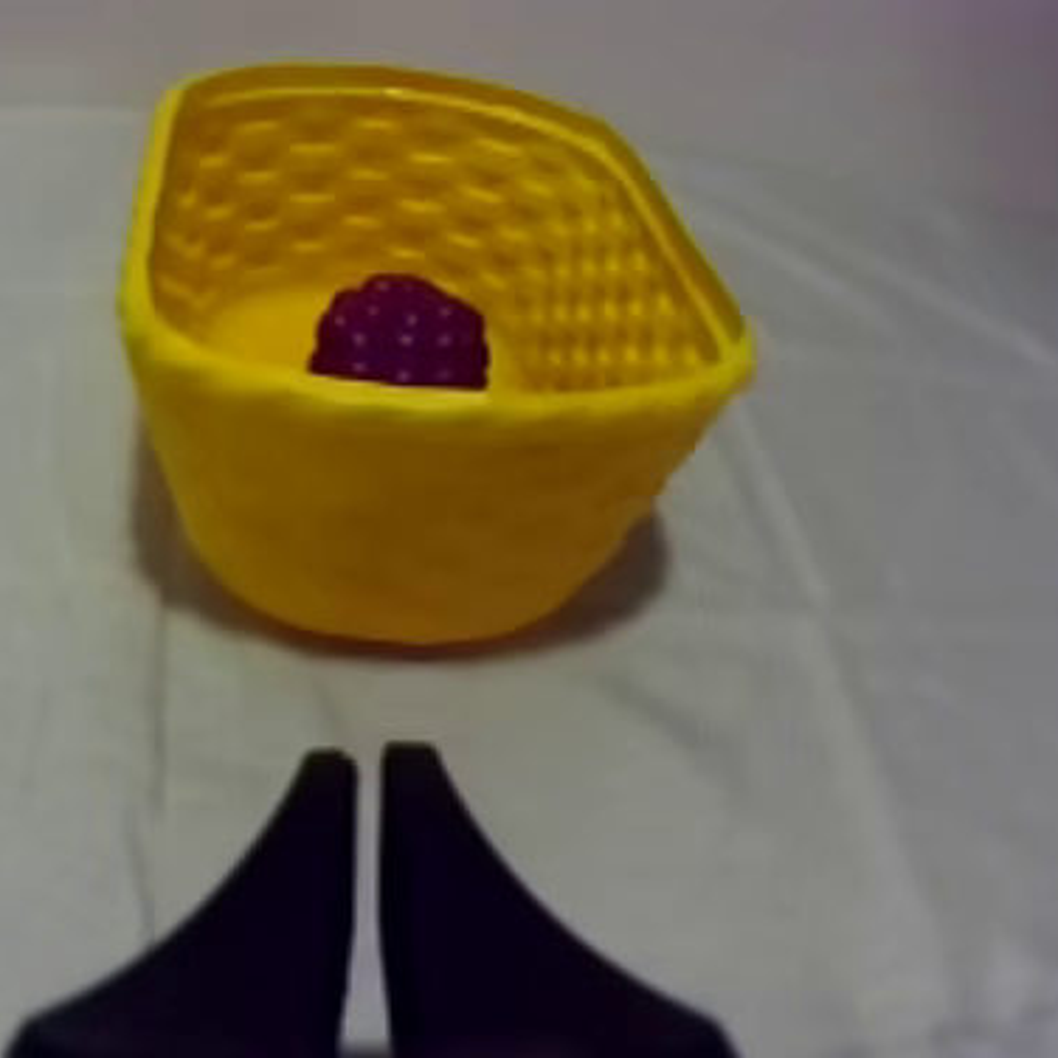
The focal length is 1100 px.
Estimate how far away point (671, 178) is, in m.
0.608
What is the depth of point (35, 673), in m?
0.314
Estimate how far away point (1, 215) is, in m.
0.492
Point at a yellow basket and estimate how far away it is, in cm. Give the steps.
Pixel: (403, 513)
Opposite edges: (123, 317), (722, 402)
Apparent size = sqrt((722 - 123)^2 + (402 - 317)^2) = 605 px
Actual size: about 15.9 cm
Distance from the camera = focal length * actual size / apparent size = 1100 * 15.9 / 605 = 28.9 cm
